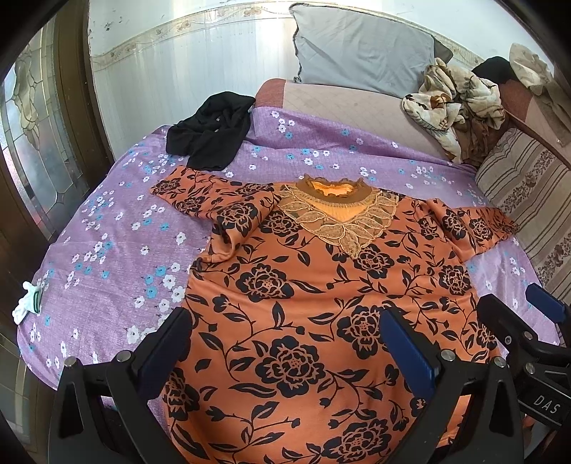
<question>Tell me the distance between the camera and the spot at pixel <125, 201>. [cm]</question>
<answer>45.3 cm.</answer>
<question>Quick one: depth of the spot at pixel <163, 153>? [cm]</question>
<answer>60.0 cm.</answer>
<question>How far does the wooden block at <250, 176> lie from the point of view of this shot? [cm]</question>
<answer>Can't see any wooden block.</answer>
